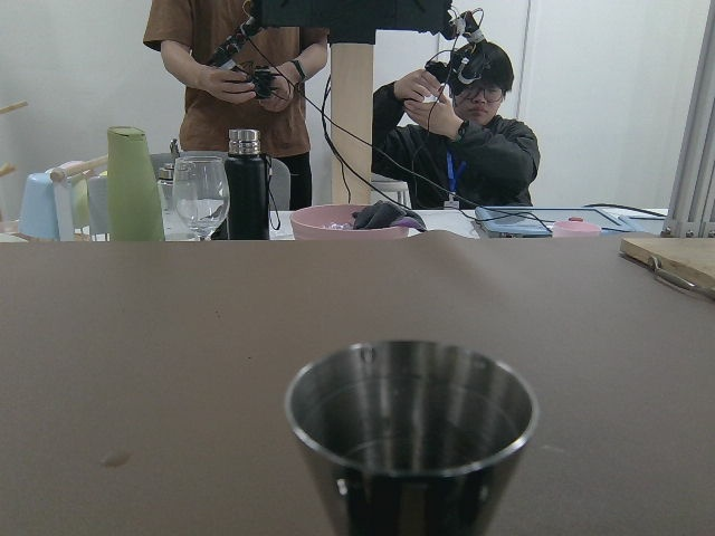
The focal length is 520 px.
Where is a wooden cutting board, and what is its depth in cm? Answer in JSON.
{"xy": [686, 257], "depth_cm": 56.0}
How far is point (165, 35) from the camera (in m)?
1.468
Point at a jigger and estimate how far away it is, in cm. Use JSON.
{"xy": [413, 430], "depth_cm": 14.1}
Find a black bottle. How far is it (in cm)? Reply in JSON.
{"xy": [247, 170], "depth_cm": 83.7}
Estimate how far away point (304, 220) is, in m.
0.885
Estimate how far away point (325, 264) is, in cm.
57.5
